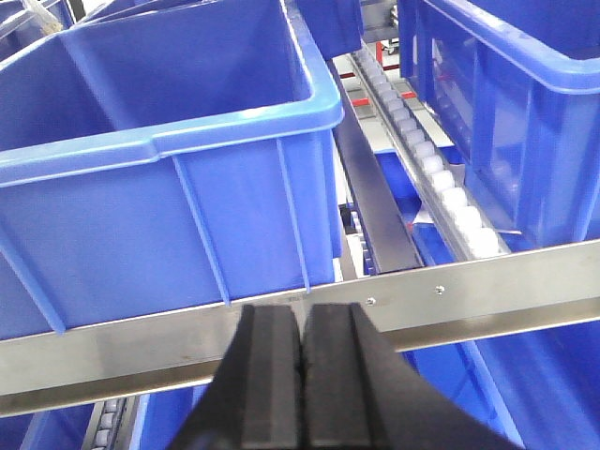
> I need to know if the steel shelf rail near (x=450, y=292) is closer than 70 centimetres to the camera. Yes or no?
Yes
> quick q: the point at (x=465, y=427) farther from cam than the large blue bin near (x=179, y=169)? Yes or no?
No
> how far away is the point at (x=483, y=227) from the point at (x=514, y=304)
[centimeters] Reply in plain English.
Close to 7.7 centimetres.
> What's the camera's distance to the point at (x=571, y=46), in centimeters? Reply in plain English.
I'd estimate 69.9 centimetres.
